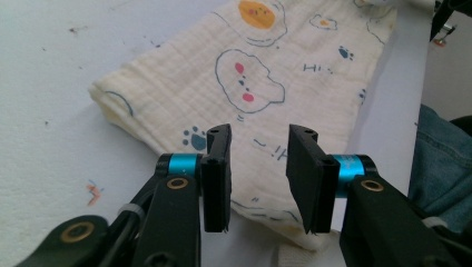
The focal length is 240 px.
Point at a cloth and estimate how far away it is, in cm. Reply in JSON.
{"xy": [267, 68], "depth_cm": 19.6}
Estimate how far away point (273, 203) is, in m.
0.132
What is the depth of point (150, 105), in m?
0.138
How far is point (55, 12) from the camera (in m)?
0.193
